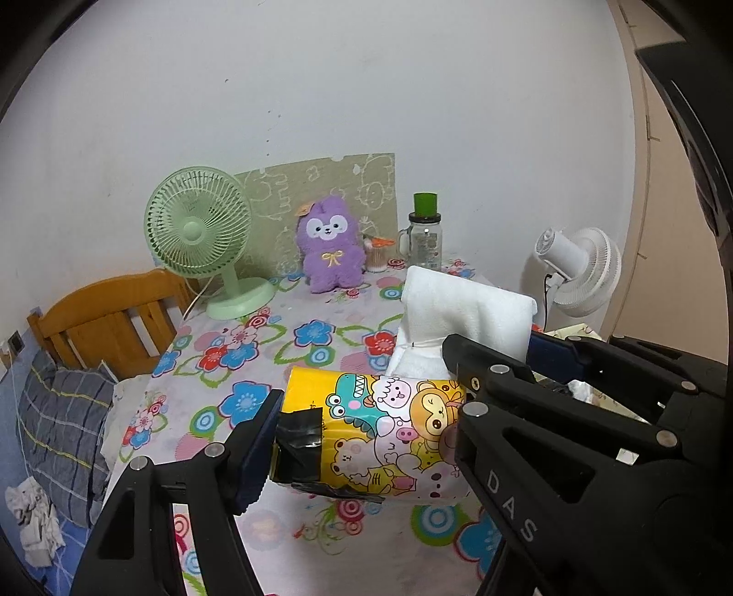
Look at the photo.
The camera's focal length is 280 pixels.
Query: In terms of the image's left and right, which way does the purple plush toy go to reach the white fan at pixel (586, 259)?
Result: Right.
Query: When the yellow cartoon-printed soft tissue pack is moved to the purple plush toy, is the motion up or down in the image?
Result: Up.
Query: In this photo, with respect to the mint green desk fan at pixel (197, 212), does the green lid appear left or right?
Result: Right.
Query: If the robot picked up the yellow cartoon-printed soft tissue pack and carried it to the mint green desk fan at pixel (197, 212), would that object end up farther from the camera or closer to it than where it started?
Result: Farther.
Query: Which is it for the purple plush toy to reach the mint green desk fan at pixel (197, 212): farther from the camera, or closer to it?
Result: Closer.
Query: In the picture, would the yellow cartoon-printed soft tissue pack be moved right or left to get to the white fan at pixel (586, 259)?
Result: Right.
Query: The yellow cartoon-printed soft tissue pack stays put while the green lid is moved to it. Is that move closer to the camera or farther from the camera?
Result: Closer.
